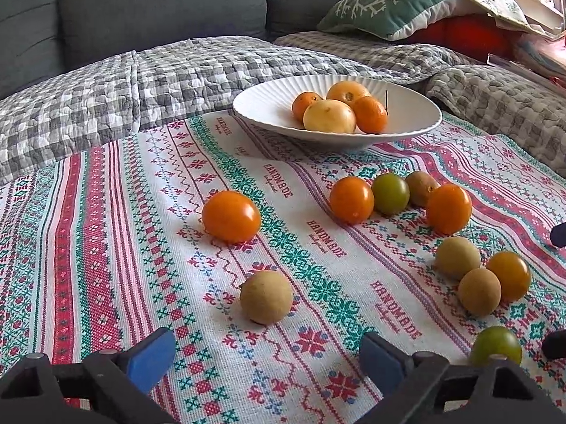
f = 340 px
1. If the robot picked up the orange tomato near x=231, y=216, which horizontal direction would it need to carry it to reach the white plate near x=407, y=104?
Right.
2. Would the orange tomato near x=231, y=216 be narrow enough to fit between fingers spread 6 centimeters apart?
Yep.
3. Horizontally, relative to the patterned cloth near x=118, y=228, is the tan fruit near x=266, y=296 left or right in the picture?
Right.
